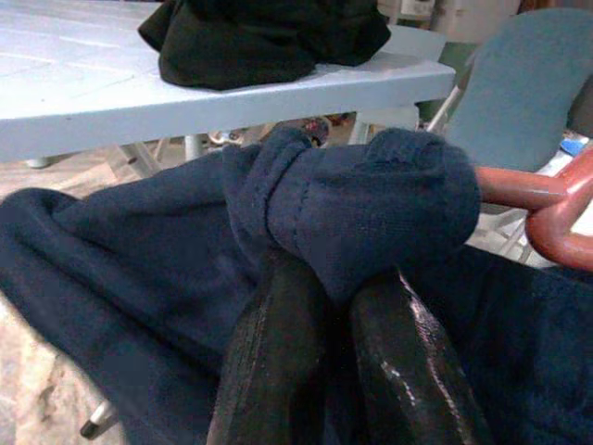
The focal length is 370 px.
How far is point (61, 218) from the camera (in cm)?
11.5
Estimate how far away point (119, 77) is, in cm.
45.4
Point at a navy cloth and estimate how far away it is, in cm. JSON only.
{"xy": [134, 275], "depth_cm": 11.2}
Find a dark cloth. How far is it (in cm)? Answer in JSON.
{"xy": [215, 44], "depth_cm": 43.6}
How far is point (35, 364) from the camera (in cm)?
92.3
